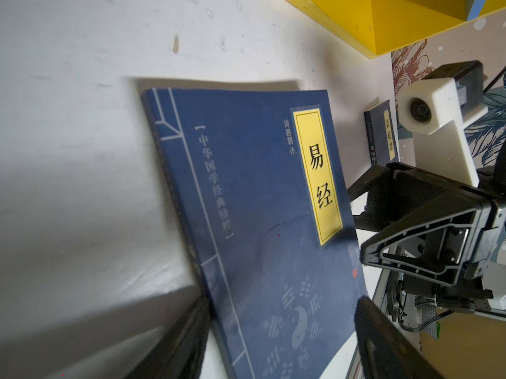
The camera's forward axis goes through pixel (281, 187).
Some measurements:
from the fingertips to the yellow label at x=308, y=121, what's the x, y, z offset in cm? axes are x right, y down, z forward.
(2.0, -9.3, 5.7)
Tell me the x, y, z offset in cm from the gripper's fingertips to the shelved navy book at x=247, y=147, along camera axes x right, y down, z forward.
(-1.7, -6.9, 1.7)
